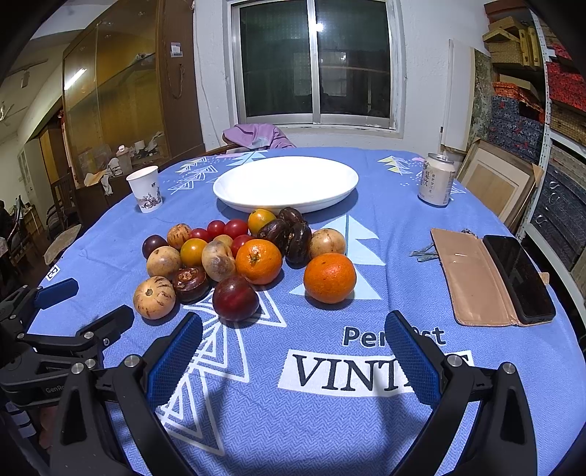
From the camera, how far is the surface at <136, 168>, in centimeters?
105cm
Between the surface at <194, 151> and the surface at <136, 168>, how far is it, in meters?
0.41m
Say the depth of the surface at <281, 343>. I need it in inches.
7in
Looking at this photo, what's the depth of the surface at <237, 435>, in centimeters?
11cm
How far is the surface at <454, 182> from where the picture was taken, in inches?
17in
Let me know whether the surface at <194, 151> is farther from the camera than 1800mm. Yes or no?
No
